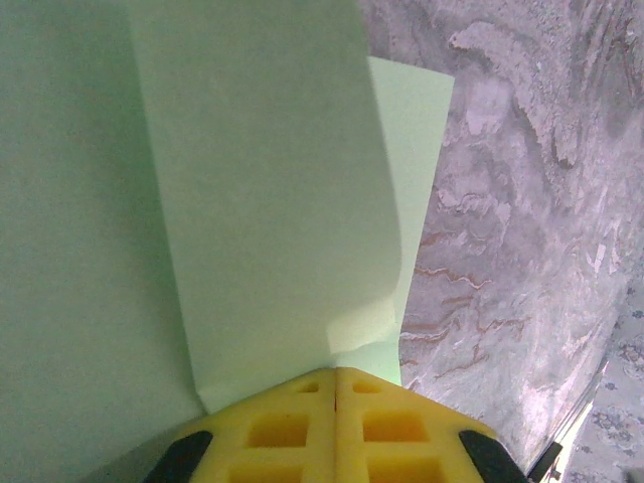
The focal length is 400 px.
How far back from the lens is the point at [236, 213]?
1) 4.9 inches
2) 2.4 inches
2)
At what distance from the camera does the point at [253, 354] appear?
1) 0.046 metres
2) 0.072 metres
2)
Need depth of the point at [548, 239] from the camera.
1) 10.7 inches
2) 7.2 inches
2)
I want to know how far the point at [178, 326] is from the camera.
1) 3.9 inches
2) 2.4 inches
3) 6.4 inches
2)
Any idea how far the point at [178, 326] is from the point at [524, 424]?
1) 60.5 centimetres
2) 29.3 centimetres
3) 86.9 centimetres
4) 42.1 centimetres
2)
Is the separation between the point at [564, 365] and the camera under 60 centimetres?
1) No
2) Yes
2)
